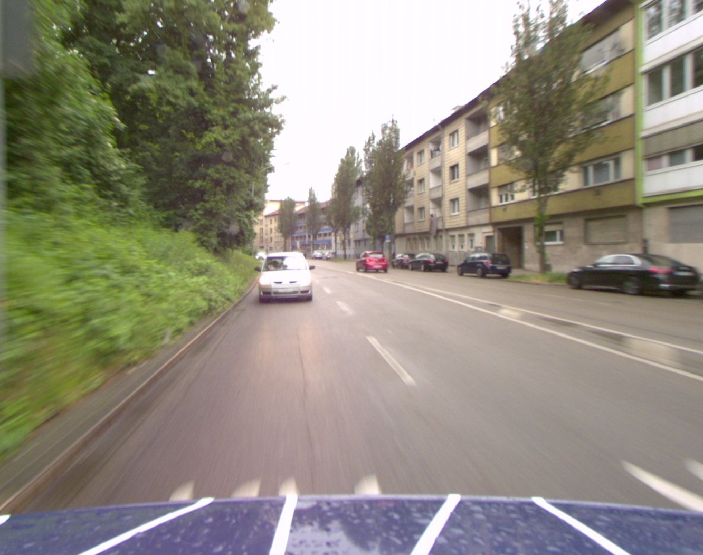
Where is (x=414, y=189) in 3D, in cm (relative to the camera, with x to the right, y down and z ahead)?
(638, -970, 5366)

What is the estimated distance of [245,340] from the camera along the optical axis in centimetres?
906

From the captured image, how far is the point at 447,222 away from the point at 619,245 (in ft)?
67.1

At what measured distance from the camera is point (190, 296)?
9.19 m

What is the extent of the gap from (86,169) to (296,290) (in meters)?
7.47

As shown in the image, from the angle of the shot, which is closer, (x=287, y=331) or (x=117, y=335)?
(x=117, y=335)

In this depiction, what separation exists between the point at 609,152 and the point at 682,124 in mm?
4226

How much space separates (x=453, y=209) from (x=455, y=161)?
13.8 feet

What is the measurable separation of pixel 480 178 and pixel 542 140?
15.0m

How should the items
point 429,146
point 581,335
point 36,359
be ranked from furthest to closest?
point 429,146, point 581,335, point 36,359

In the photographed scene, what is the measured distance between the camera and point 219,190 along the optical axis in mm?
21033

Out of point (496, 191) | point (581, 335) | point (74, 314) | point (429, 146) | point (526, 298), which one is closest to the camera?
point (74, 314)

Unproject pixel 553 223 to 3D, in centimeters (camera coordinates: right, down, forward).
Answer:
(1151, -323, 2983)

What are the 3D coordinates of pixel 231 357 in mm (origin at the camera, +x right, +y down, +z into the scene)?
(-1996, 1291, 7638)

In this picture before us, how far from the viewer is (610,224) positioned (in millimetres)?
25547

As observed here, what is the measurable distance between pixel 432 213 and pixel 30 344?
151ft

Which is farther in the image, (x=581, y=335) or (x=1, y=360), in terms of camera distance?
(x=581, y=335)

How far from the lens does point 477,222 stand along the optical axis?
39021mm

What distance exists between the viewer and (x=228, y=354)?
7.86 metres

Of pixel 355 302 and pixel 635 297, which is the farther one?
pixel 635 297

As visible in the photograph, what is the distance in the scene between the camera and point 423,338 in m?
9.18

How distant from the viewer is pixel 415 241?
54.4 m

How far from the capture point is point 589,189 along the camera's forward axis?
2643 cm
